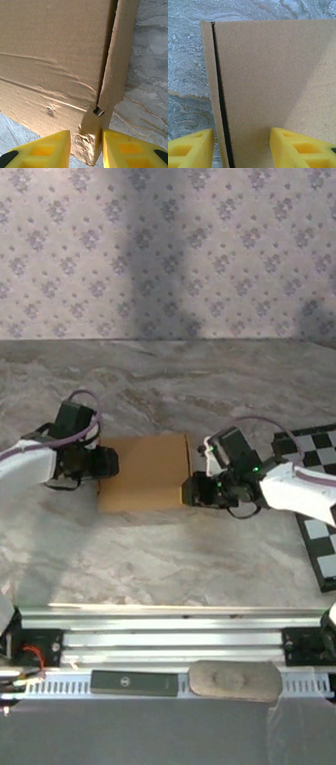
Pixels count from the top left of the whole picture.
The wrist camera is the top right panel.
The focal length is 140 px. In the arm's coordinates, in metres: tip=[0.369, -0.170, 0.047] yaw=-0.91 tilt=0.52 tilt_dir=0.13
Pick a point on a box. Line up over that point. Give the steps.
Box: at (276, 70)
Spot straight below the gripper: (241, 135)
Gap right in the image ≈ 0.022 m
Gap up in the image ≈ 0.044 m
Image right, in the arm's axes = (cos(yaw), sin(yaw)) = (cos(-0.91), sin(-0.91)) = (0.614, -0.790)
Image up, in the arm's axes = (-sin(yaw), cos(yaw)) = (0.790, 0.614)
Move = gap right · image right + gap up · image up = 0.022 · (0.614, -0.790) + 0.044 · (0.790, 0.614) = (0.048, 0.010) m
Goal = tip + move = (0.369, -0.170) + (0.048, 0.010) = (0.417, -0.160) m
Distance to move = √(0.048² + 0.010²) = 0.049 m
Lined up to begin with (within 0.02 m)? 0.049 ≥ 0.02, so no
